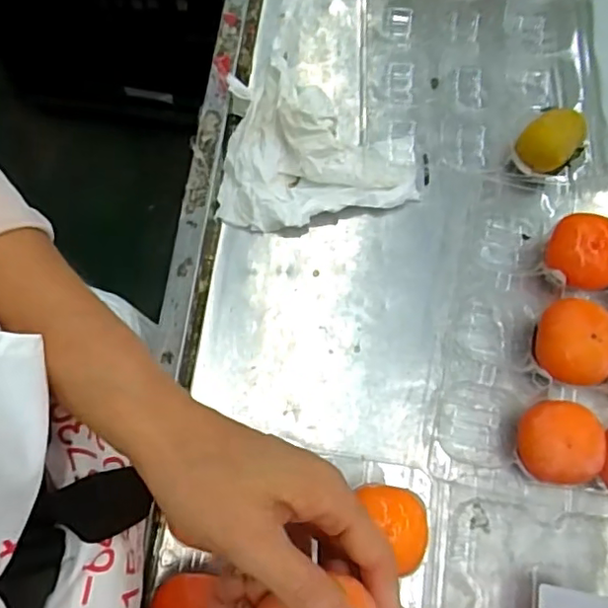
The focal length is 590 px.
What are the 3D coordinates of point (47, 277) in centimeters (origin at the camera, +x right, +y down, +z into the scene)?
(-11.2, -1.1, 25.7)

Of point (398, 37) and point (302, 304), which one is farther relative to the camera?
point (398, 37)

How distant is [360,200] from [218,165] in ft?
0.362

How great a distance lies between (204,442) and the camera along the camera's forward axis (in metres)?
0.226

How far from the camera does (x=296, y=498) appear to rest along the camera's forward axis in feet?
0.751

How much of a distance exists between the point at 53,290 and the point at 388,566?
7.22 inches

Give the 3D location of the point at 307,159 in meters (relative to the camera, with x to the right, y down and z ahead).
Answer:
(0.003, -0.108, 0.441)

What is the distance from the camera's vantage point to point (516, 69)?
0.472m

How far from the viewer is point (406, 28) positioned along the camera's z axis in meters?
0.486

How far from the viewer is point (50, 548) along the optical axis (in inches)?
10.62

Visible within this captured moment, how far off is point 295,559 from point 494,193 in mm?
328

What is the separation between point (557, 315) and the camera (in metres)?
0.391

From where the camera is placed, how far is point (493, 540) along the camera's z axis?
401 mm

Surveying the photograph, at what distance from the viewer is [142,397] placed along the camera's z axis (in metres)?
0.231

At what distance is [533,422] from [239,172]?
0.274 meters

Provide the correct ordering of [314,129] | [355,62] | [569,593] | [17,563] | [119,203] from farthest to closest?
[119,203] → [355,62] → [314,129] → [569,593] → [17,563]

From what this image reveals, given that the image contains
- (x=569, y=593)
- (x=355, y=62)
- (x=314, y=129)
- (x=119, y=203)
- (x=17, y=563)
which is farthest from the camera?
(x=119, y=203)

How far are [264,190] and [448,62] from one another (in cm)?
18.7

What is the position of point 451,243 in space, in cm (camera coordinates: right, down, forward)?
(11.3, -4.7, 45.3)

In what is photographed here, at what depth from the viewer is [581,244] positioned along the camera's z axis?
0.407 m

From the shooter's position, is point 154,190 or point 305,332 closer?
point 305,332

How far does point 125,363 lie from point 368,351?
22.9 cm
